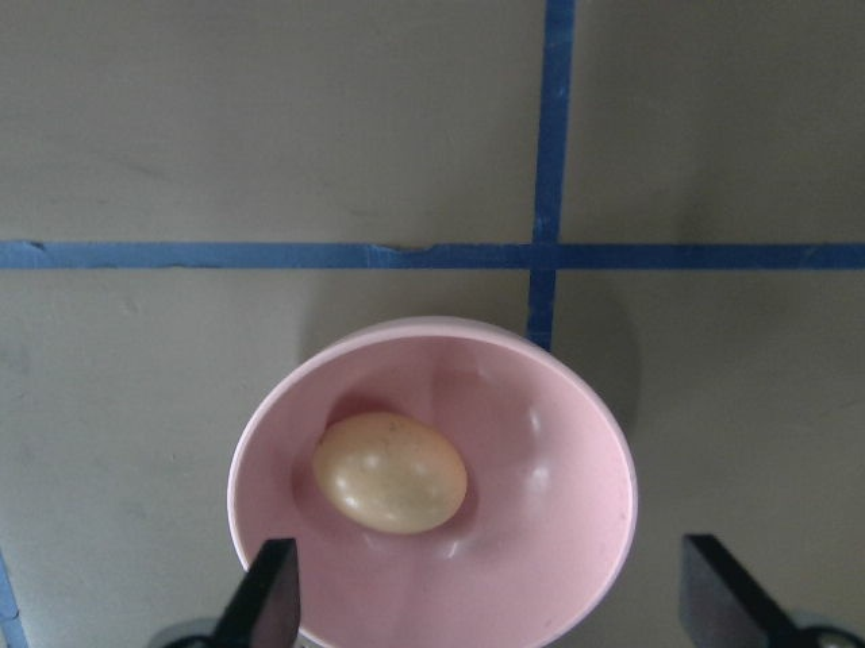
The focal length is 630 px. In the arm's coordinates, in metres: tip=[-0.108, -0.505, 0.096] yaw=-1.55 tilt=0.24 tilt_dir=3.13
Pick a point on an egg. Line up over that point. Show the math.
Egg: at (385, 469)
Spot straight below the gripper: (469, 400)
Error right in the image ≈ -0.030 m
Error up in the image ≈ -0.014 m
Image right, in the arm's axes = (cos(yaw), sin(yaw)) = (cos(-1.55), sin(-1.55)) = (0.021, -1.000)
Image up, in the arm's axes = (-sin(yaw), cos(yaw)) = (1.000, 0.021)
Move = error right * image right + error up * image up = -0.030 * (0.021, -1.000) + (-0.014) * (1.000, 0.021) = (-0.015, 0.030) m
New position = tip + move = (-0.108, -0.505) + (-0.015, 0.030) = (-0.123, -0.475) m
Distance to move = sqrt((-0.015)^2 + 0.030^2) = 0.034 m
Lined up before the move (within 0.02 m)? 0.034 >= 0.02, so no
